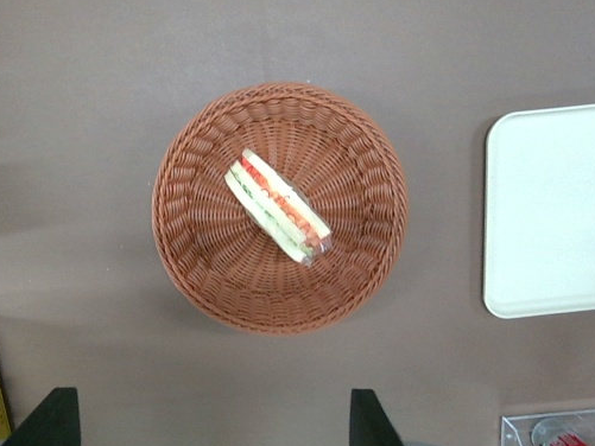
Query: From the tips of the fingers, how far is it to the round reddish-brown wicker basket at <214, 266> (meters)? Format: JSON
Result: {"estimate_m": 0.429}
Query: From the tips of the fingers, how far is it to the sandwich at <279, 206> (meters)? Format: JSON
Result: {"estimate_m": 0.341}
